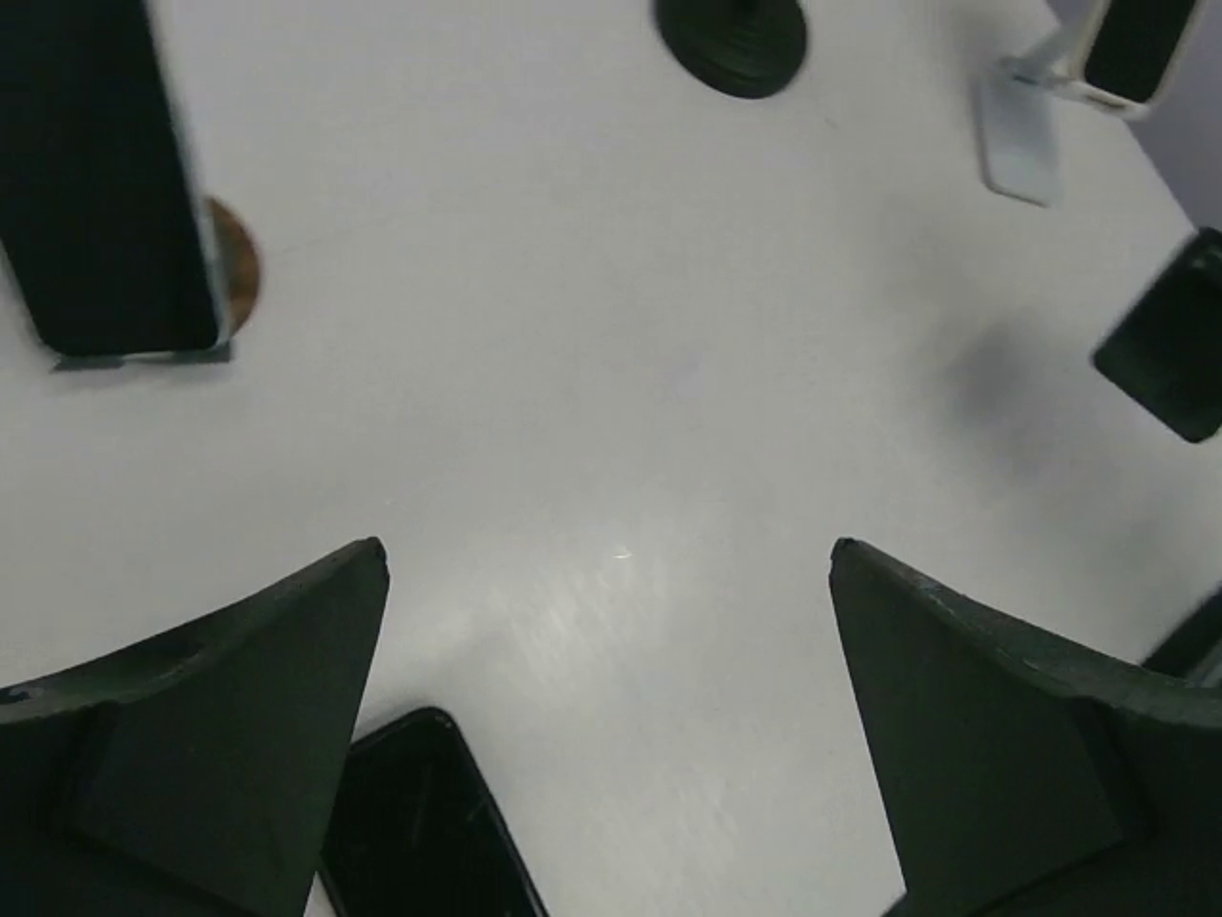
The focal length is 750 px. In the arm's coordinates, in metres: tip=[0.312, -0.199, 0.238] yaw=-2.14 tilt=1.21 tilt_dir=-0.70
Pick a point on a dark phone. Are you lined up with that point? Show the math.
Dark phone: at (417, 845)
Going straight down, the gripper lands at: (463, 640)
Offset right in the image ≈ -0.017 m
Offset up in the image ≈ -0.087 m
Image right, in the arm's axes = (cos(yaw), sin(yaw)) = (cos(-2.14), sin(-2.14)) = (-0.539, -0.842)
Image up, in the arm's axes = (-sin(yaw), cos(yaw)) = (0.842, -0.539)
Move = offset right × image right + offset up × image up = -0.017 × (-0.539, -0.842) + (-0.087) × (0.842, -0.539) = (-0.064, 0.061) m
Target = tip + move = (0.312, -0.199) + (-0.064, 0.061) = (0.248, -0.138) m
Length of the move = √((-0.064)² + 0.061²) = 0.088 m
Lined up (within 0.02 m)? 0.088 ≥ 0.02, so no
